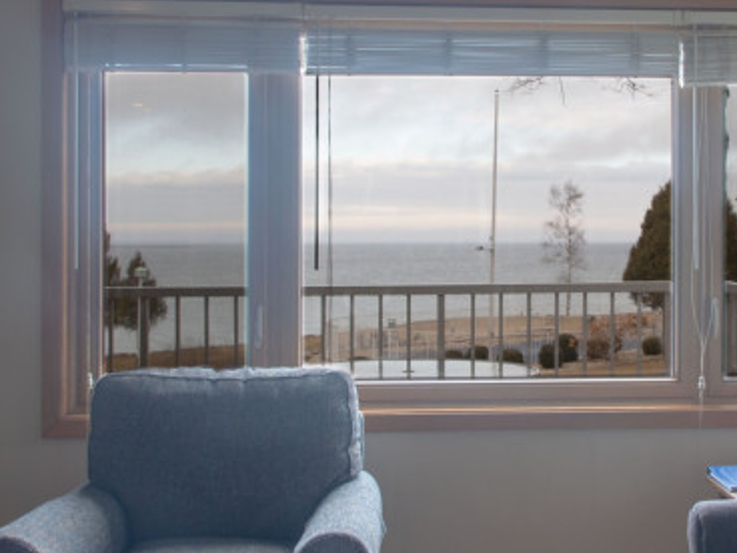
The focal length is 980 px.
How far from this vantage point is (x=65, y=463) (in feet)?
11.1

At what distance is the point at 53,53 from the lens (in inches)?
132

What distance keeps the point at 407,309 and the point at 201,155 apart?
34.5 inches

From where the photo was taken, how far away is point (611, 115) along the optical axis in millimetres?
3378

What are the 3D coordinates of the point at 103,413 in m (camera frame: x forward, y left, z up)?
(3.04, 0.76, -0.40)

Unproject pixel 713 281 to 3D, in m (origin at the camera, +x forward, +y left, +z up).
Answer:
(3.31, -1.21, -0.02)

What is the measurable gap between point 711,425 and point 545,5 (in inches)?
60.7

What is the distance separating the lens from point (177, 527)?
2963 mm

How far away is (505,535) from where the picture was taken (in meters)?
3.30

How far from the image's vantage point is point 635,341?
3.42m

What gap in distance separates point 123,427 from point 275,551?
61 centimetres

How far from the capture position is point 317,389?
9.79ft

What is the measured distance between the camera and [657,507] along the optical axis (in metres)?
3.26

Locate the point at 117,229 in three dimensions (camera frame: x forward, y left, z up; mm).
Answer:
(3475, 835, 162)

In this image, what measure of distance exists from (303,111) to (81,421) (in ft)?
4.10

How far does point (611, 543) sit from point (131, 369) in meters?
1.73

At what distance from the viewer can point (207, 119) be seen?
11.2ft

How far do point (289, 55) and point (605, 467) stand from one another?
5.73 feet
